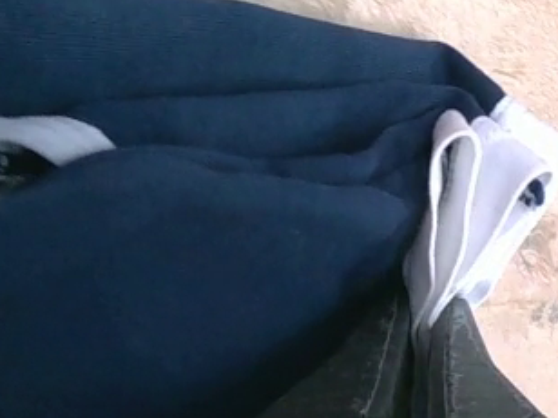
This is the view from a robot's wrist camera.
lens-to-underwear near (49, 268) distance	10 centimetres
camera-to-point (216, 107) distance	12 centimetres
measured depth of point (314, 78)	13 centimetres
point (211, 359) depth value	12 centimetres
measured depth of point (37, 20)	10 centimetres
